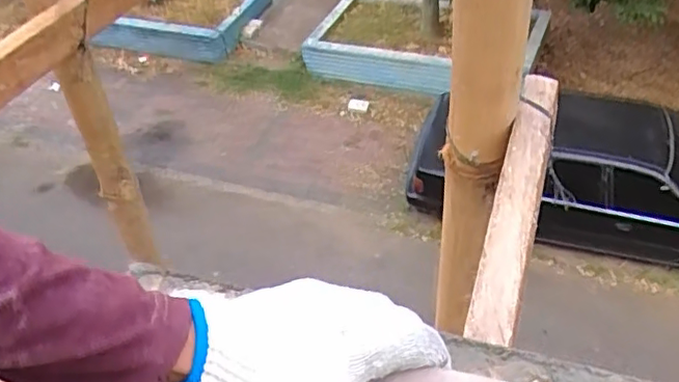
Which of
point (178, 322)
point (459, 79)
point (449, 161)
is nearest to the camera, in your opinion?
point (178, 322)

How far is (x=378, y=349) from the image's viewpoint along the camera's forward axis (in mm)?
347

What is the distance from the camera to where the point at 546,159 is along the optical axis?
591mm

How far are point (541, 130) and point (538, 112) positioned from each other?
27 millimetres

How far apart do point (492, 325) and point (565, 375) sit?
0.061m

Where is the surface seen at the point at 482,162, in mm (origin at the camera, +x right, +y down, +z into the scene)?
(145, -29, 637)

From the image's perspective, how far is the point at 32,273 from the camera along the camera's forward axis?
0.999 feet

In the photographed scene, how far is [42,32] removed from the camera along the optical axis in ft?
2.566

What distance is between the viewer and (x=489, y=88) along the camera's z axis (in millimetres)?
573

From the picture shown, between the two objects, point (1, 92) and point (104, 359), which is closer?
point (104, 359)

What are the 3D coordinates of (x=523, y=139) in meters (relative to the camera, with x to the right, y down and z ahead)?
(0.174, -0.048, 0.591)

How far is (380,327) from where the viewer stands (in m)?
0.360

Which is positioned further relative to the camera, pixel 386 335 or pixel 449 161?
pixel 449 161

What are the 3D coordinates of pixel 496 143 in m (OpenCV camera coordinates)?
(0.156, -0.047, 0.621)

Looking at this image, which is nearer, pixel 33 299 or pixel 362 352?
pixel 33 299

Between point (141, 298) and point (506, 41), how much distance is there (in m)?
0.379

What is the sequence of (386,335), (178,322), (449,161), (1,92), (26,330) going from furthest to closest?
(1,92) > (449,161) > (386,335) > (178,322) > (26,330)

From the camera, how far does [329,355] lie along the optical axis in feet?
1.120

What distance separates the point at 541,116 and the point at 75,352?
47.9 cm

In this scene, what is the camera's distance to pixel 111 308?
0.310 meters

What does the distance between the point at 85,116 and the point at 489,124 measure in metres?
0.653

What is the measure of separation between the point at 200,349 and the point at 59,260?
3.31 inches

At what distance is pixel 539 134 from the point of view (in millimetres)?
598
